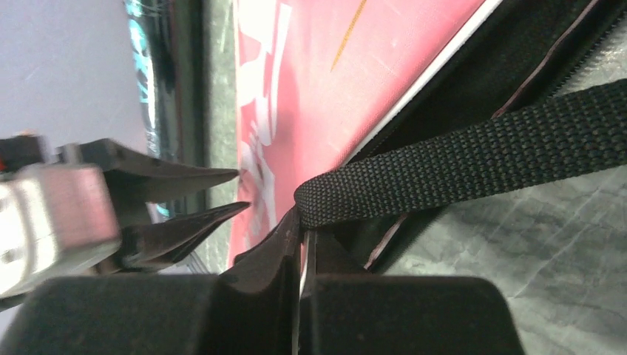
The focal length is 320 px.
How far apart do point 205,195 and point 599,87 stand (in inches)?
17.38

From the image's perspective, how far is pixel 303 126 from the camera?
0.201 meters

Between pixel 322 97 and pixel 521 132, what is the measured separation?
0.108 meters

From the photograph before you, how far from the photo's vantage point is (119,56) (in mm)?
548

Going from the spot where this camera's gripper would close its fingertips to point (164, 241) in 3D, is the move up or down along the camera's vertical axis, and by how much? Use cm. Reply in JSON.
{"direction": "down", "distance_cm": 2.2}

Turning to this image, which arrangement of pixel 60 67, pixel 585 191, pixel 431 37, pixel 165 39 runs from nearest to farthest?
pixel 585 191
pixel 431 37
pixel 165 39
pixel 60 67

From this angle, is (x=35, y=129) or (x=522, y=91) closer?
(x=522, y=91)

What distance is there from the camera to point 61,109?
0.519 metres

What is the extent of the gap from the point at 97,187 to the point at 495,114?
0.531ft

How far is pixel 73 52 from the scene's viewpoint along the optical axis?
1.672 feet

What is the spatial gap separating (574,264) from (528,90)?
0.196ft

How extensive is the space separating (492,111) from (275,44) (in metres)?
0.144

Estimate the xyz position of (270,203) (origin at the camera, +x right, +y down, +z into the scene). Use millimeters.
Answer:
(-39, 22, 257)

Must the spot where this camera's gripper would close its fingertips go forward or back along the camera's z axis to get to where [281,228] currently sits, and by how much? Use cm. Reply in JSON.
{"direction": "back", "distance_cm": 3.3}

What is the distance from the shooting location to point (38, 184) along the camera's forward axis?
4.69 inches

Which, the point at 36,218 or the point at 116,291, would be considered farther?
the point at 36,218

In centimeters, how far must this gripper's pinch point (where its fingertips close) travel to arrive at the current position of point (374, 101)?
6.3

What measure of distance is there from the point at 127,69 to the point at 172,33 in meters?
0.329

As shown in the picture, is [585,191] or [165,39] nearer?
[585,191]

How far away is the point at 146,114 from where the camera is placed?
35.5 centimetres

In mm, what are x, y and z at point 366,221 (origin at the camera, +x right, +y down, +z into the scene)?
(22, 21, 148)

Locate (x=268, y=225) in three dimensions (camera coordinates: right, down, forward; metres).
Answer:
(-0.042, 0.041, 0.265)

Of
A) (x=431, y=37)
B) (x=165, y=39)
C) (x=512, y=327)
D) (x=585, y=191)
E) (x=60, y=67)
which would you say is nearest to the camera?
(x=512, y=327)

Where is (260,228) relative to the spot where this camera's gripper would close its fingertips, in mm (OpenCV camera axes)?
(-45, 27, 129)

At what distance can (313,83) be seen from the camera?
185 mm

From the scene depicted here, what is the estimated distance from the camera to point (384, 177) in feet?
0.387

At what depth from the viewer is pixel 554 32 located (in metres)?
0.096
